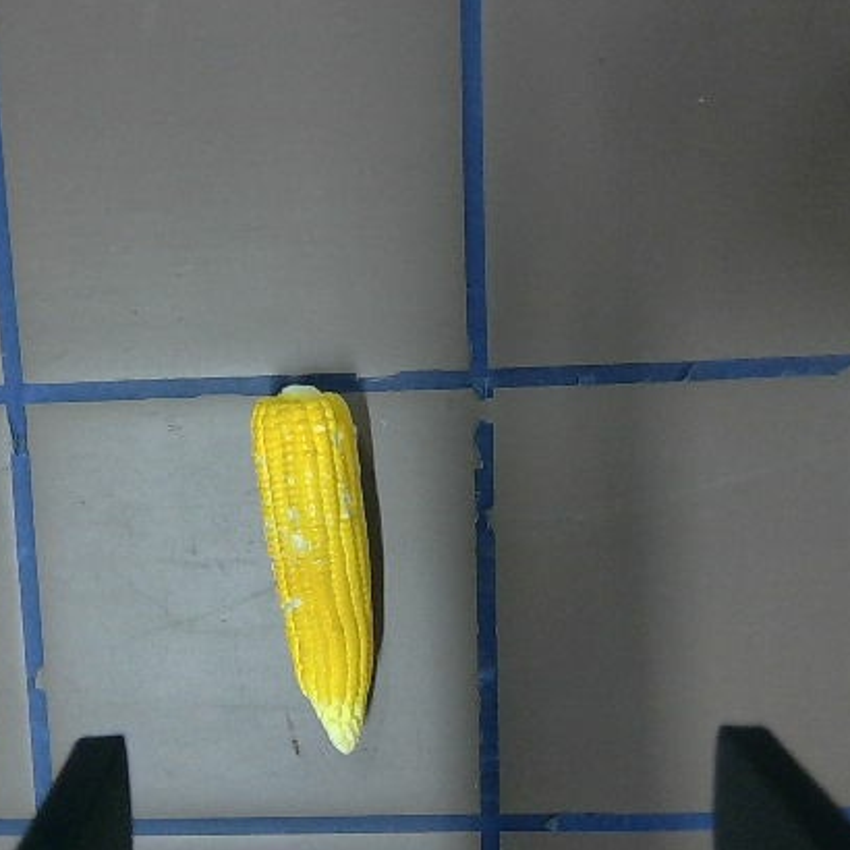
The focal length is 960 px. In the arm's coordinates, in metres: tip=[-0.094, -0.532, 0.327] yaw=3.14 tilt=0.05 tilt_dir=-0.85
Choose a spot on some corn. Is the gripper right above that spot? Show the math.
Corn: at (303, 436)
Where the gripper would land: (391, 472)
Gap right in the image ≈ -0.041 m
Gap up in the image ≈ 0.024 m
Image right, in the arm's axes = (cos(yaw), sin(yaw)) = (cos(3.14), sin(3.14)) = (-1.000, 0.002)
Image up, in the arm's axes = (-sin(yaw), cos(yaw)) = (-0.002, -1.000)
Move = gap right * image right + gap up * image up = -0.041 * (-1.000, 0.002) + 0.024 * (-0.002, -1.000) = (0.041, -0.024) m
Goal = tip + move = (-0.094, -0.532) + (0.041, -0.024) = (-0.053, -0.556) m
Length of the move = sqrt(0.041^2 + (-0.024)^2) = 0.048 m
Lined up (within 0.02 m)? 0.048 >= 0.02, so no
